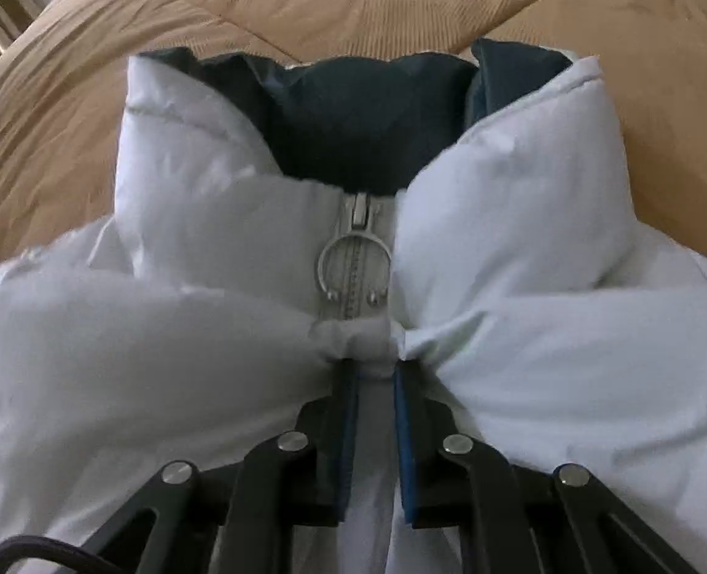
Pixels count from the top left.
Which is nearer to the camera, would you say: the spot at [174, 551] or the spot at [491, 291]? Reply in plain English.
The spot at [174, 551] is closer to the camera.
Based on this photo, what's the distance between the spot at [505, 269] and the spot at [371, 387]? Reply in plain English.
Just about 57mm.
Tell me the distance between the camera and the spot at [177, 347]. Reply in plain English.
It's 107mm away.
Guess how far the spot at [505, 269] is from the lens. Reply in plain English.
Around 109mm.
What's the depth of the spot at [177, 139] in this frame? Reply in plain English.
It's about 121mm away.
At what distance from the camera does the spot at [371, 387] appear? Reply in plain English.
The depth is 122mm.
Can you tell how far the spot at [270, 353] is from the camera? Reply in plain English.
Looks like 116mm.
